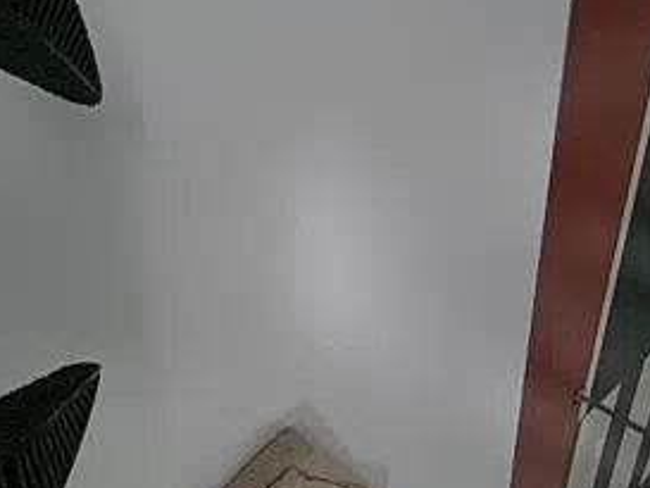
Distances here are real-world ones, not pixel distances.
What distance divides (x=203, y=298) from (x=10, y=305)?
10.1cm

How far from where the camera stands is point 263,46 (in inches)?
10.67

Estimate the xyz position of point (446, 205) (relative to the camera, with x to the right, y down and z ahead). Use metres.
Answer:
(0.097, -0.031, 0.420)

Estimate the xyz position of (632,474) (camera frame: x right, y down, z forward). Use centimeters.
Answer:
(288.5, 217.6, 497.5)

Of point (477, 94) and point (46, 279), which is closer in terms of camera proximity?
point (46, 279)

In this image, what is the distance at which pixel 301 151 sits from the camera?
1.018 feet

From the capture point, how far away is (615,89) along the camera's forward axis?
231.9 centimetres

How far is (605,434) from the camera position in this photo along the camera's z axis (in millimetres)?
3963

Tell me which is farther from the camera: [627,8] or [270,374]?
[627,8]

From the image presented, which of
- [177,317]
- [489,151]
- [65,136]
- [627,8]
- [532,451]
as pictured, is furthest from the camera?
[532,451]

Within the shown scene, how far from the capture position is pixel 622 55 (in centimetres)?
226.4

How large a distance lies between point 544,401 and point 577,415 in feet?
2.14

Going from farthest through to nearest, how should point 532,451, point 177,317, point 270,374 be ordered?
1. point 532,451
2. point 270,374
3. point 177,317

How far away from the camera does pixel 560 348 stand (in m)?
2.88

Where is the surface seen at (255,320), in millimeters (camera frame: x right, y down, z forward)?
(-45, 49, 333)

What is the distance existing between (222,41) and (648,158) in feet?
10.18

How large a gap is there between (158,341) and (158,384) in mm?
29

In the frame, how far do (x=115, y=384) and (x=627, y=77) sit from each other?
268.7 cm

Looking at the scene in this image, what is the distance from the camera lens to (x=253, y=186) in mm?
297

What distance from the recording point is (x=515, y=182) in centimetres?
47.4

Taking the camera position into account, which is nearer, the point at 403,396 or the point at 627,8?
the point at 403,396

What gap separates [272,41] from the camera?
0.900ft

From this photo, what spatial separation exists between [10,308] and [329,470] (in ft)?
0.88
